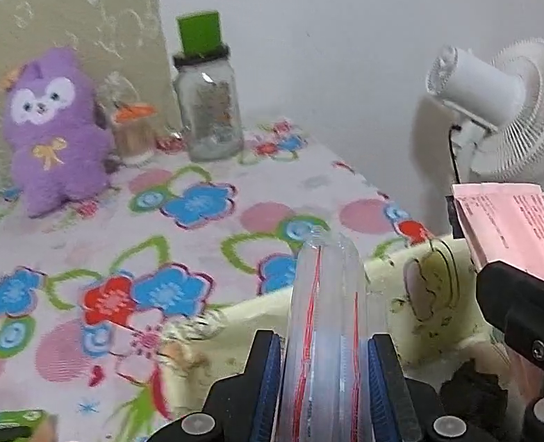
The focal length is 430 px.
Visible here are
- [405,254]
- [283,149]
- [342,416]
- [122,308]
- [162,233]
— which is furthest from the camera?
[283,149]

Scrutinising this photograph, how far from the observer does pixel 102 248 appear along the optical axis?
1.349ft

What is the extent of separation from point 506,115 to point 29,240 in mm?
723

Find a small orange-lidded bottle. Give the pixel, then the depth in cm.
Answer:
[134,131], 55.1 cm

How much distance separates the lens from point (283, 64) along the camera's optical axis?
0.662 metres

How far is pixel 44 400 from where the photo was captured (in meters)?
0.259

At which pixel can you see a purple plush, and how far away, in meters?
(54,131), 0.474 meters

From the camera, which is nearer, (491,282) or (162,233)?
(491,282)

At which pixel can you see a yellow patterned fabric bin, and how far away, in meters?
(405, 276), 0.196 meters

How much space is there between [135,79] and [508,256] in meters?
0.596

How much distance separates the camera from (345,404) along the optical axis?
9.9 centimetres

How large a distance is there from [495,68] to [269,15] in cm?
37.7

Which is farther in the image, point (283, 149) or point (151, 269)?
point (283, 149)

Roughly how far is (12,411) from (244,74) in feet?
1.862

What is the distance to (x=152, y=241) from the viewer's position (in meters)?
0.411

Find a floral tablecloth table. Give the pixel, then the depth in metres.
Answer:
(71, 276), 0.378 metres

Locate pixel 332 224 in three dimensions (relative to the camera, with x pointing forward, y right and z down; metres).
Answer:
(0.398, 0.056, 0.003)

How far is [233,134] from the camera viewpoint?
1.759 feet

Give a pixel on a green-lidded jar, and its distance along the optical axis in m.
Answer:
[208,110], 0.512 m

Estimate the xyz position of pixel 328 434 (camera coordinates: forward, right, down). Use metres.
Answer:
(0.093, 0.013, 0.051)

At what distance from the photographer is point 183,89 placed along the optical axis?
0.505 m

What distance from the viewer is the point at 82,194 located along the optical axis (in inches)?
19.67
